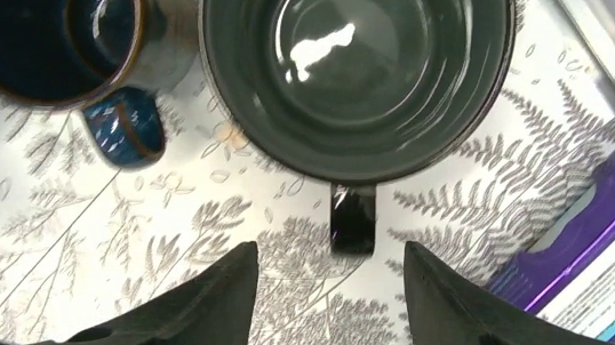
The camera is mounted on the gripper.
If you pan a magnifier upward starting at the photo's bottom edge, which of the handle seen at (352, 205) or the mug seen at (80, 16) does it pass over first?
the handle
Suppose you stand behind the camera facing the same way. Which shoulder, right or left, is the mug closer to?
left
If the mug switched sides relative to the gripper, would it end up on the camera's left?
no
